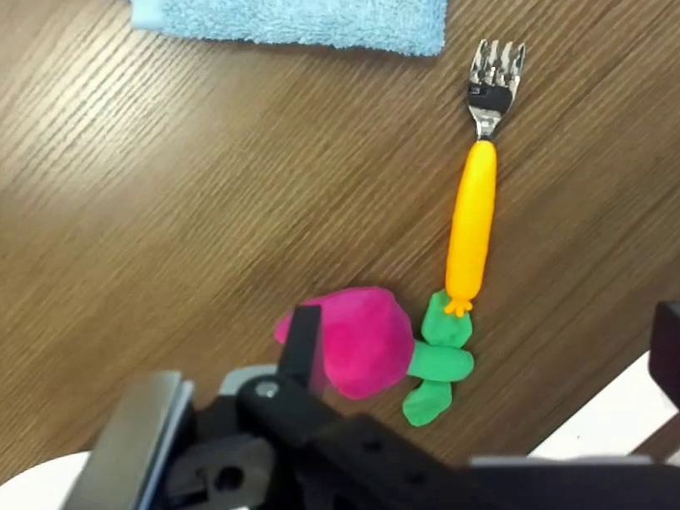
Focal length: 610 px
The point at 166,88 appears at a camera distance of 340 mm.
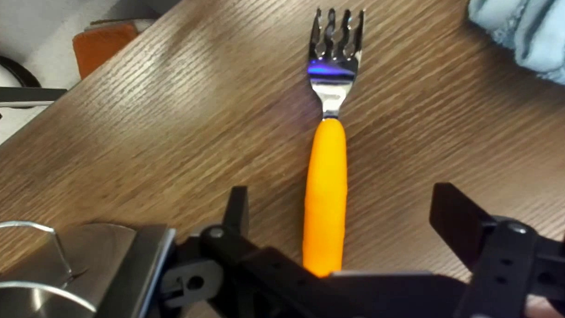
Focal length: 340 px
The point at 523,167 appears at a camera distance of 194 mm.
